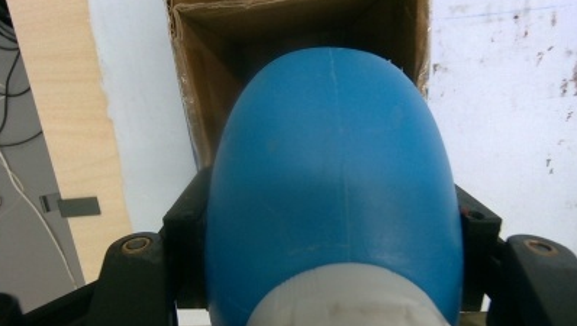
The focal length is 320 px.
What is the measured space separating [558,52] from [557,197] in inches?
5.33

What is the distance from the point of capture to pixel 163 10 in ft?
0.933

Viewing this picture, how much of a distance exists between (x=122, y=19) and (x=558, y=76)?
1.300 ft

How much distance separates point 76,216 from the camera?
34.5cm

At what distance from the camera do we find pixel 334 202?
0.214 feet

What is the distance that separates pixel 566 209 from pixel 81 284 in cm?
133.4

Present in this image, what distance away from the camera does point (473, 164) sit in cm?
29.9

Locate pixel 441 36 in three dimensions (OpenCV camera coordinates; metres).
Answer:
(0.134, -0.110, 0.275)

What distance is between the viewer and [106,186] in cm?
33.6

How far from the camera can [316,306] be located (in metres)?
0.052

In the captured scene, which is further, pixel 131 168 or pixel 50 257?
pixel 50 257

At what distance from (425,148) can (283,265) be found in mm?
43

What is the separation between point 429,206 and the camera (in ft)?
0.228

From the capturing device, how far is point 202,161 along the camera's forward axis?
140 millimetres

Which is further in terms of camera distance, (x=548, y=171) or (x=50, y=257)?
(x=50, y=257)

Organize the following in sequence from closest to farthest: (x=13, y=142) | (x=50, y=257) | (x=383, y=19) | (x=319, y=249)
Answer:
(x=319, y=249)
(x=383, y=19)
(x=13, y=142)
(x=50, y=257)

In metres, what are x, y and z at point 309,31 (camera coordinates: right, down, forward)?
(0.016, -0.101, 0.241)

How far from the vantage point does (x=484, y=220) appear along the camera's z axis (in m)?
0.076

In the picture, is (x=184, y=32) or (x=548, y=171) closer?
(x=184, y=32)

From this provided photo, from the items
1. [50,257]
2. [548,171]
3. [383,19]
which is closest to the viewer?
[383,19]

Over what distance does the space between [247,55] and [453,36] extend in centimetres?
18.1

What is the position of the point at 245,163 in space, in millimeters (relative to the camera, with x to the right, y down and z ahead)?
(-10, 0, 73)

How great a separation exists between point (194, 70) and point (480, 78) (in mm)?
259
